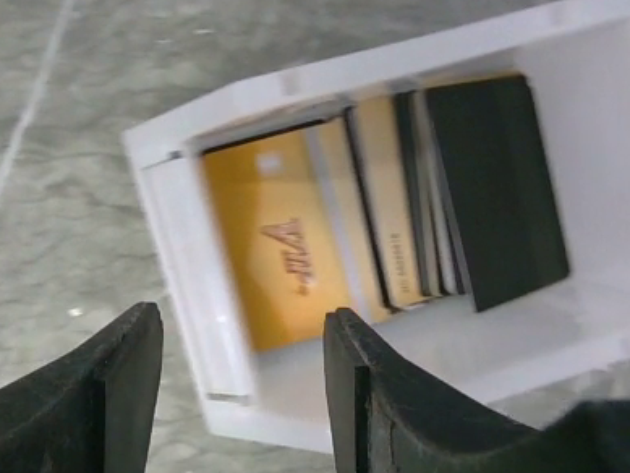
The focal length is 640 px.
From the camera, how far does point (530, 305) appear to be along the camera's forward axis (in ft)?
0.884

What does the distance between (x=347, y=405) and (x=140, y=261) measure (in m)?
0.172

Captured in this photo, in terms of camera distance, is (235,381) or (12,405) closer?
(12,405)

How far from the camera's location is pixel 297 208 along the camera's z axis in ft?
0.876

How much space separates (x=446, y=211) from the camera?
26.4 cm

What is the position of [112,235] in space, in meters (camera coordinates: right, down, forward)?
(-0.085, 0.000, 0.260)

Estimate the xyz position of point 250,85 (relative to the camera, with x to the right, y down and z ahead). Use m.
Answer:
(-0.020, -0.046, 0.194)

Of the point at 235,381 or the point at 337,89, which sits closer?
the point at 337,89

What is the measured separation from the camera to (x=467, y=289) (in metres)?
0.268

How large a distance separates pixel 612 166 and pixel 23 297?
0.236 meters

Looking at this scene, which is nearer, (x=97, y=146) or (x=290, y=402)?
(x=290, y=402)

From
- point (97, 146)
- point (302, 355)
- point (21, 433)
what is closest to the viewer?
point (21, 433)

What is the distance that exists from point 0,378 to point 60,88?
123 mm

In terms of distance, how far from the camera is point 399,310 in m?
0.274

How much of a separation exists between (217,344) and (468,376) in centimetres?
9.1

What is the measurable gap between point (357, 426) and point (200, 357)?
143mm

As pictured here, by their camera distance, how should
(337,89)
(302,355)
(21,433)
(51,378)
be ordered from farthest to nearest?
(302,355)
(337,89)
(51,378)
(21,433)

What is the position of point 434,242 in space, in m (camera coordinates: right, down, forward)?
(0.049, 0.002, 0.268)

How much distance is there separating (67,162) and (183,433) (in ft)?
0.411

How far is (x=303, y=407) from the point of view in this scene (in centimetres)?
23.1

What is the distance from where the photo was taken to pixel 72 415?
8.5cm

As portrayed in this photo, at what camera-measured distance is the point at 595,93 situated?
240 mm

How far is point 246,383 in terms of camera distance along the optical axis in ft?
0.757
